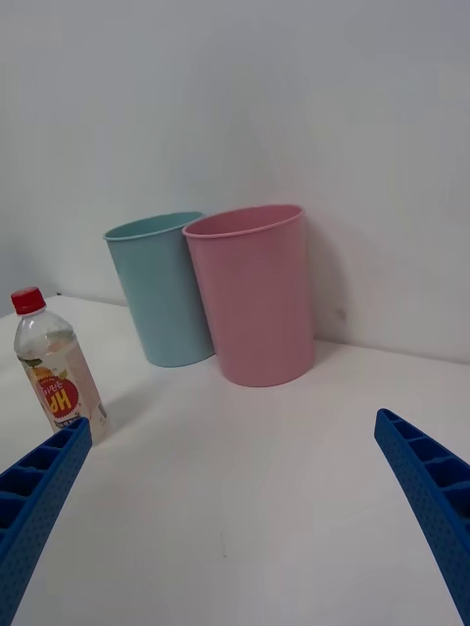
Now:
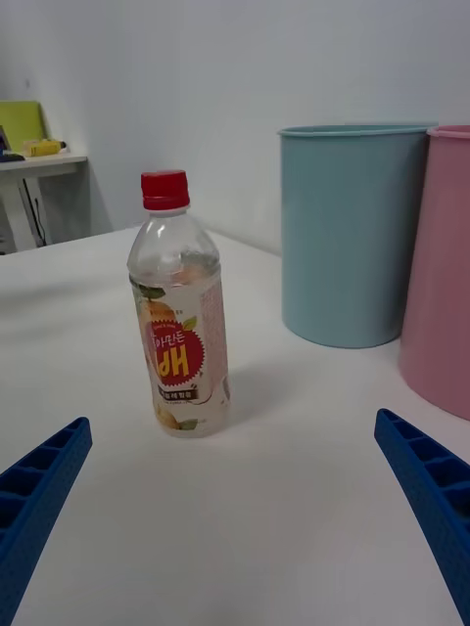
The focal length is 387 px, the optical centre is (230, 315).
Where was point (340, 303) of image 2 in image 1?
[173, 337]
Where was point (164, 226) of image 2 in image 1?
[32, 321]
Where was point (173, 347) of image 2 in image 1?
[56, 392]
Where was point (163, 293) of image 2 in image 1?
[40, 361]
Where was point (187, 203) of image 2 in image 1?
[44, 305]
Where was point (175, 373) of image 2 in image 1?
[62, 408]
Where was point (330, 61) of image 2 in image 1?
[136, 172]
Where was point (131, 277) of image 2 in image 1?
[18, 356]
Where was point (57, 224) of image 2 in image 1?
out of view
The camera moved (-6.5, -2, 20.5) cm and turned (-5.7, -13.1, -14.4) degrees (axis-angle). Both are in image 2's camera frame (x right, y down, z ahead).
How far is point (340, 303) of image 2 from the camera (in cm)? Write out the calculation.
In image 1: (173, 337)
Lens distortion: small
Without the rotation = (173, 337) rotated by (5.7, 13.1, 14.4) degrees = (262, 295)
Disparity in x = 262 - 340 = -78 px
Pixels from centre = 262 - 230 = 32 px
Depth = (focal length · move right - pixels from centre · move ahead) / disparity = (387 · (-6.5) - 32 · 20.5) / (-78) = (-2515.5 - 656) / (-78) = -3171.5 / (-78) = 40.7 cm
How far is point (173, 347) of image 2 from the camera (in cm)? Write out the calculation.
In image 1: (56, 392)
Lens distortion: small
Without the rotation = (56, 392) rotated by (5.7, 13.1, 14.4) degrees = (147, 318)
Disparity in y = 318 - 347 = -29 px
Pixels from centre = 318 - 315 = 3 px
Depth = (focal length · move down - pixels from centre · move ahead) / disparity = (387 · (-2) - 3 · 20.5) / (-29) = (-774 - 61.5) / (-29) = -835.5 / (-29) = 28.8 cm
